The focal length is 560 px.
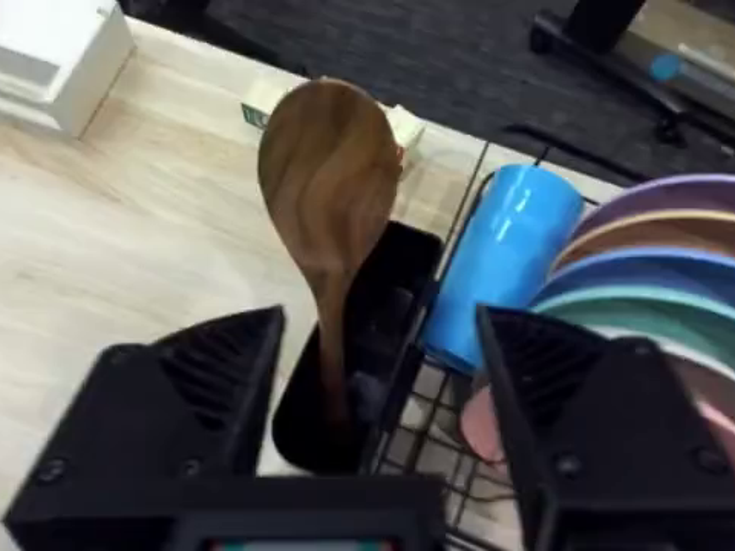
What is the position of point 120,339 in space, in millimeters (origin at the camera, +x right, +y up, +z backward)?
(-190, -49, -432)

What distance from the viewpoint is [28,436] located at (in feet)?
1.323

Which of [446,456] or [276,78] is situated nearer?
[446,456]

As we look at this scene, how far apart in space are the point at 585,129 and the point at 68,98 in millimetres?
1455

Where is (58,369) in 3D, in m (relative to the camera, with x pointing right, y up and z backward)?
(-0.230, -0.070, -0.420)

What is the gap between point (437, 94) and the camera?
1.585 meters

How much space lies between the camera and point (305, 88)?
247mm

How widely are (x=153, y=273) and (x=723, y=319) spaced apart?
39.2 centimetres

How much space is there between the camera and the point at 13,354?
42.0 centimetres

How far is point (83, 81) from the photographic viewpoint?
1.513ft

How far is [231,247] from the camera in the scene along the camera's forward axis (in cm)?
46.3

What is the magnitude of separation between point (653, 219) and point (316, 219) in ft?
0.646

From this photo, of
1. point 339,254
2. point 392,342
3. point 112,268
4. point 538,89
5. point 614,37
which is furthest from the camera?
point 538,89

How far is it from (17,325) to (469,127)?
1334 mm

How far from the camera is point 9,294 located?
434mm

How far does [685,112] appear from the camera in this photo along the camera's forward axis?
1.448 metres

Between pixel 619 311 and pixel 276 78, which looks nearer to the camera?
pixel 619 311

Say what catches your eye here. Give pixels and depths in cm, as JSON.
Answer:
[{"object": "rack", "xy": [443, 414], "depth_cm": 43.6}]
